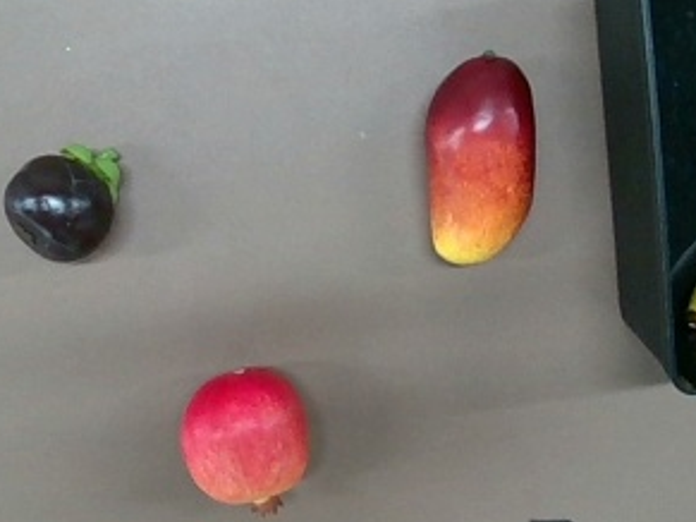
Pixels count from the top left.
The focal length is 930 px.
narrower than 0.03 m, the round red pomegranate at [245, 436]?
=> No.
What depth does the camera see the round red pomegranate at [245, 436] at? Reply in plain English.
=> The round red pomegranate at [245, 436] sits 53.1 cm from the camera.
